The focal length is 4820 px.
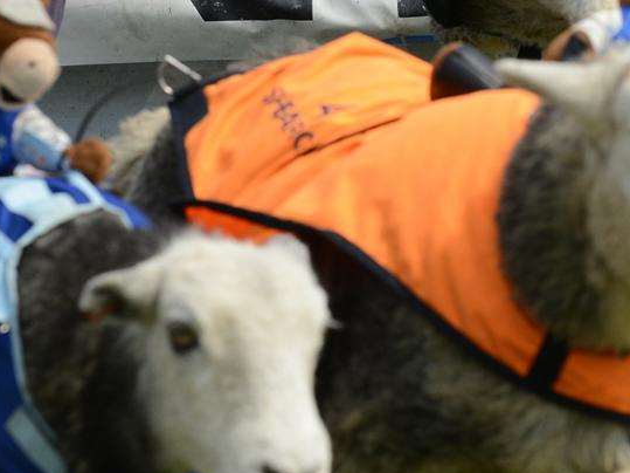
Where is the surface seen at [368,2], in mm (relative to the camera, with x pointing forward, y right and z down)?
(12508, 140, -606)

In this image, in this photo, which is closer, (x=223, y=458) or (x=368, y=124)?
(x=223, y=458)

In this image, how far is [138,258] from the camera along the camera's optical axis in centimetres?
733

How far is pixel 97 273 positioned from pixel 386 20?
17.3ft

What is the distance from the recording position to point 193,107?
9.23 m

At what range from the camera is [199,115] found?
361 inches

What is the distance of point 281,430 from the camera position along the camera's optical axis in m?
6.57

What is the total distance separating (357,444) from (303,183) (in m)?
0.77

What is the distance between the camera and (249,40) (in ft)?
41.4

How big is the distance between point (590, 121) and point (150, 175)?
6.73 ft

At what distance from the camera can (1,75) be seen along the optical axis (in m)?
7.49

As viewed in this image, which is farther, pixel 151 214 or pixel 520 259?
pixel 151 214

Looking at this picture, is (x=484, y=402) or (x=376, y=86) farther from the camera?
(x=376, y=86)

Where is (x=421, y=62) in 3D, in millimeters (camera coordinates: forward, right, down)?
(9655, 213, -348)

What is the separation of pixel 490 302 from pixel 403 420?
238 mm

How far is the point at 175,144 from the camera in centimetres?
908

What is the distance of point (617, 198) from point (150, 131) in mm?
2462

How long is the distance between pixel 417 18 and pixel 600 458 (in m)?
4.95

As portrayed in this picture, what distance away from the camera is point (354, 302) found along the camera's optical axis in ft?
26.2

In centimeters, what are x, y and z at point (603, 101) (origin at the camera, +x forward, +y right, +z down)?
(726, 43, -20)

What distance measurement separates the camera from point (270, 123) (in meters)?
8.91
